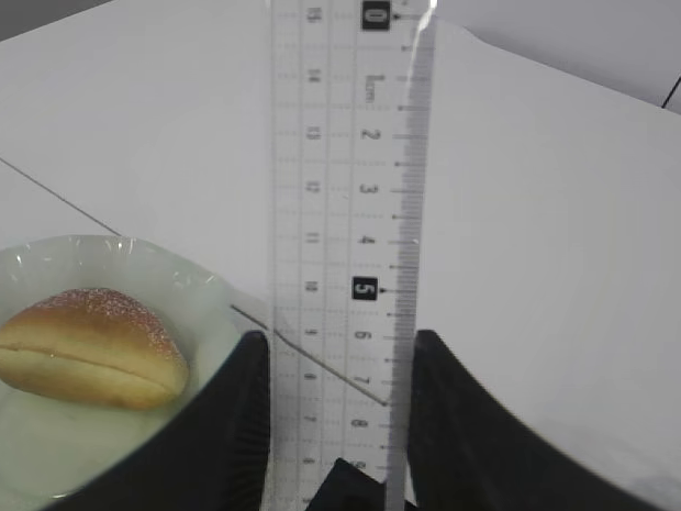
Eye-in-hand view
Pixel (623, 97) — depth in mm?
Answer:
Approx. 698 millimeters.
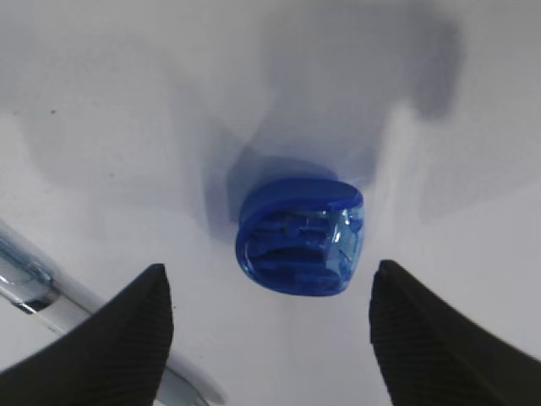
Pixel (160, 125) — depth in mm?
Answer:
Approx. 128 millimeters.
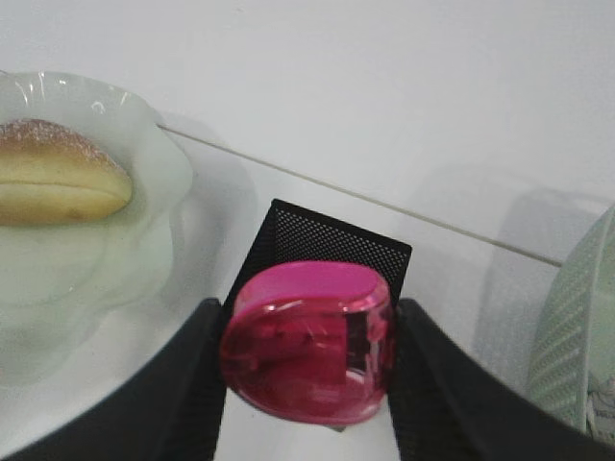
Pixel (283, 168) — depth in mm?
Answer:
Approx. 374 millimeters.
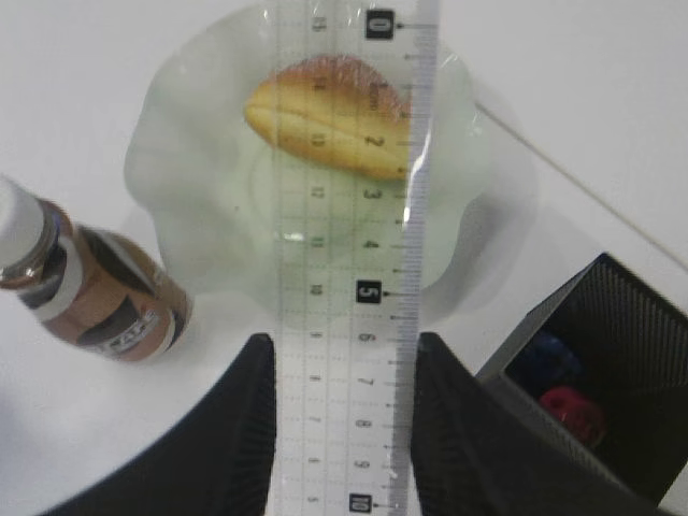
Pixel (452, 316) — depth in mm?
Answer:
Approx. 332 millimeters.
